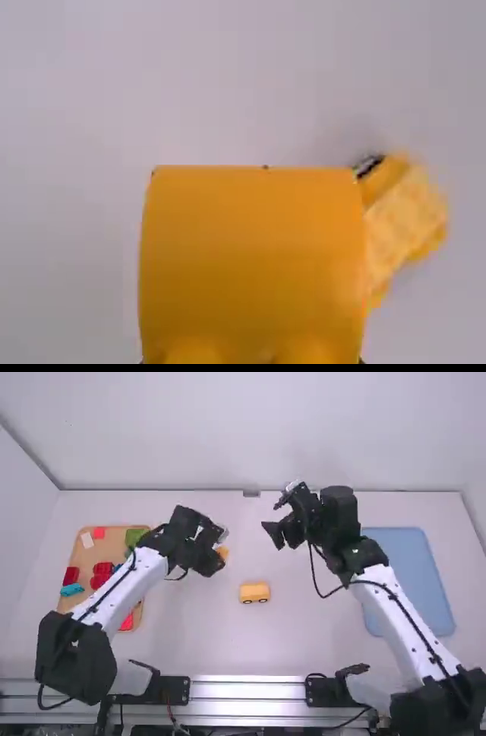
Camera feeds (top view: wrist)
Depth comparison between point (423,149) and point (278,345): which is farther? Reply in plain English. point (423,149)
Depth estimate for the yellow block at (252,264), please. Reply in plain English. Its depth is about 2.6 inches.
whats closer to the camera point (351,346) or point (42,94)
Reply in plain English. Point (351,346), by the look of it.
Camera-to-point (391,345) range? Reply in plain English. Close to 10.7 inches.
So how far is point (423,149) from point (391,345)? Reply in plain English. 4.8 inches
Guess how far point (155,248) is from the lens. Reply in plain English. About 2.6 inches.
